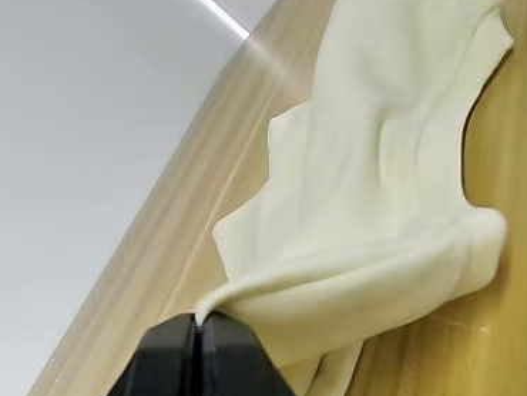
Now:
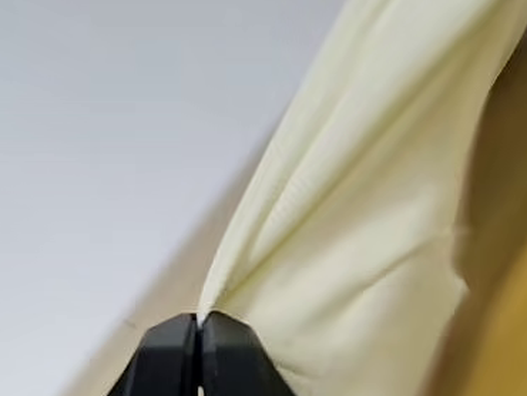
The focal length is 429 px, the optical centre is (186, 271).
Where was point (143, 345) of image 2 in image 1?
on the gripper
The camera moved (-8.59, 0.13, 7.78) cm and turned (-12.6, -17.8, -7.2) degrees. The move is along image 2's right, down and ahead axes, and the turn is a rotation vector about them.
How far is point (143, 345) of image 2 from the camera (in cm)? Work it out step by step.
Same point in image 1: it moves with the camera, so can't triangulate
Estimated depth ≈ 7.9 cm
